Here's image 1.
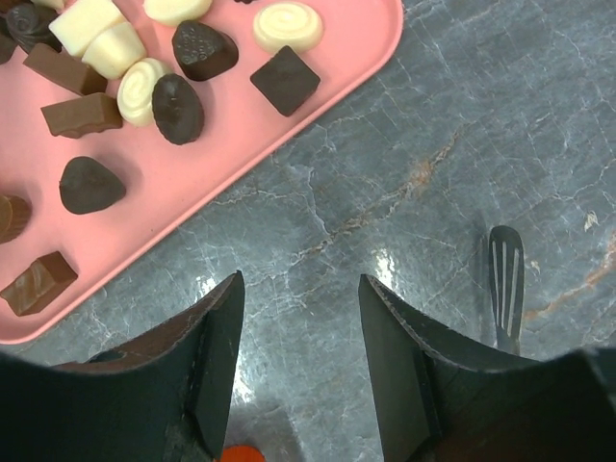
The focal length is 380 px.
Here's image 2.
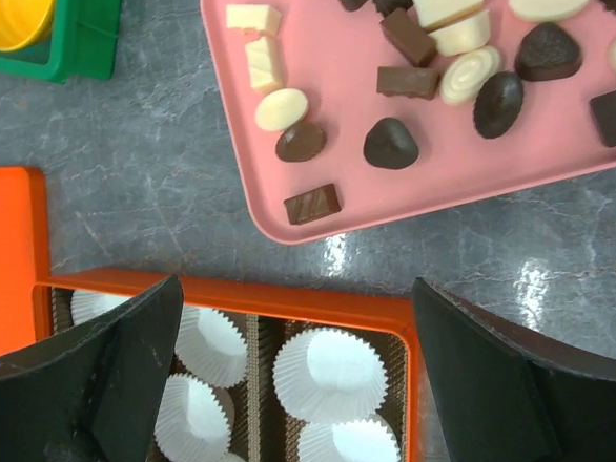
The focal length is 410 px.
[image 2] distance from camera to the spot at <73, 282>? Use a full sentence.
The z-distance from the camera to the spot at <73, 282> is 12.9in.
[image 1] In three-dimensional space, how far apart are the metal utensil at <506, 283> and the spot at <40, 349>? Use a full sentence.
The Euclidean distance from the metal utensil at <506, 283> to the spot at <40, 349> measures 10.8in.
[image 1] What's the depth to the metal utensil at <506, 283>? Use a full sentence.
Relative to the camera, the metal utensil at <506, 283> sits at a depth of 7.7in.
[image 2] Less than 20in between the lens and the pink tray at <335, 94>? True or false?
true
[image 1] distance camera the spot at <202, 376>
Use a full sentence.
From where the picture was taken, the spot at <202, 376> is about 3.6in away.
